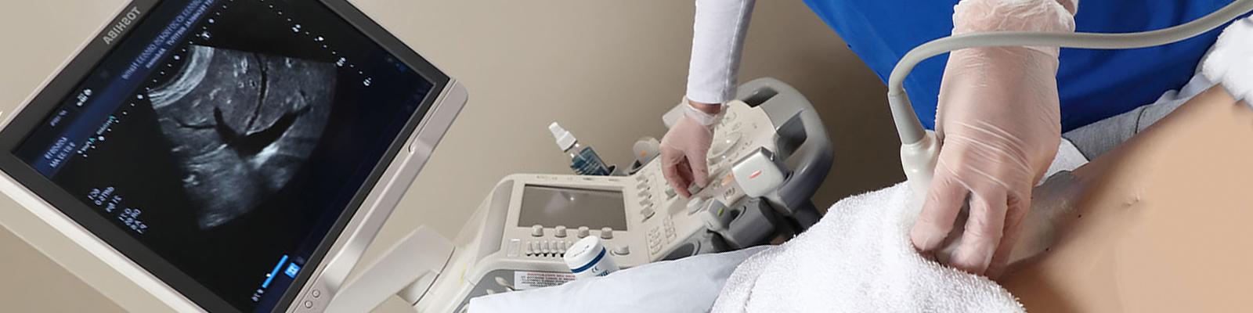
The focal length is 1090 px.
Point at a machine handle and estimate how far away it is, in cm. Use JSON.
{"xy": [793, 141], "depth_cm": 184.8}
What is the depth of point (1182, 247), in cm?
95.5
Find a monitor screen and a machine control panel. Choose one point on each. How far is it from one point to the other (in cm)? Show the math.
Monitor screen: pixel (572, 208), depth ≈ 189.0 cm
Machine control panel: pixel (637, 199), depth ≈ 190.9 cm
Gap in the image plane ≈ 11.4 cm
Depth gap = 190.9 − 189.0 = 1.9 cm
Straight-line distance = √(gap in the image plane² + depth gap²) = √(11.4² + 1.9²) = 11.6 cm
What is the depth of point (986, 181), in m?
1.082
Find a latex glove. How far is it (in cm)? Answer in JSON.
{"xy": [689, 147], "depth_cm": 177.8}
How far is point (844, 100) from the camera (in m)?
2.354
